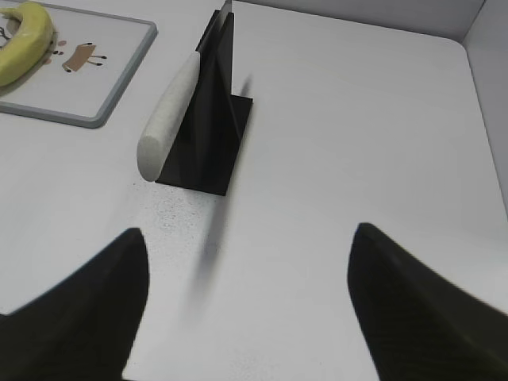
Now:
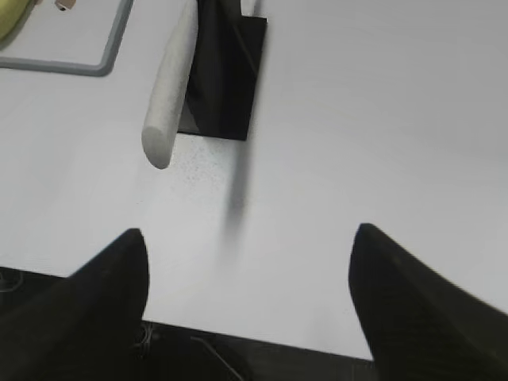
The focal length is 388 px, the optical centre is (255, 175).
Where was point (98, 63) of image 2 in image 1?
[93, 115]
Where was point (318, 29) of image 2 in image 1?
[297, 114]
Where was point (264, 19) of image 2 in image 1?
[250, 99]
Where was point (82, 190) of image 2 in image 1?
[51, 226]
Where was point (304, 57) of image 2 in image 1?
[284, 133]
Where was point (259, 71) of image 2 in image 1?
[242, 139]
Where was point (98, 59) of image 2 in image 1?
[94, 112]
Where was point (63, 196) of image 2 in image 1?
[29, 230]
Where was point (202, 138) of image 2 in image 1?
[183, 190]
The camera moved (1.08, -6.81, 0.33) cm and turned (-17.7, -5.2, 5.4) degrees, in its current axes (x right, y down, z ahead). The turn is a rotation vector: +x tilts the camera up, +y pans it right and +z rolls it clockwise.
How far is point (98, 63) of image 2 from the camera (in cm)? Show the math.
Match in image 1: (93, 115)
Lens distortion: small
With the camera's turn undone = (93, 115) rotated by (17.7, 5.2, -5.4) degrees = (109, 2)
Disparity in y = 2 - 63 = -61 px
Pixels from centre = 2 - 175 = -173 px
Depth = (focal length * move down - pixels from centre * move ahead) / disparity = (388 * (-6.81) - (-173) * 0.33) / (-61) = (-2642.28 - (-57.09)) / (-61) = -2585.19 / (-61) = 42.4 cm
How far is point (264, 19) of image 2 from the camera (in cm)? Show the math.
Match in image 1: (250, 99)
Lens distortion: small
With the camera's turn undone = (250, 99) rotated by (17.7, 5.2, -5.4) degrees = (273, -39)
Disparity in y = -39 - 19 = -58 px
Pixels from centre = -39 - 175 = -214 px
Depth = (focal length * move down - pixels from centre * move ahead) / disparity = (388 * (-6.81) - (-214) * 0.33) / (-58) = (-2642.28 - (-70.62)) / (-58) = -2571.66 / (-58) = 44.3 cm
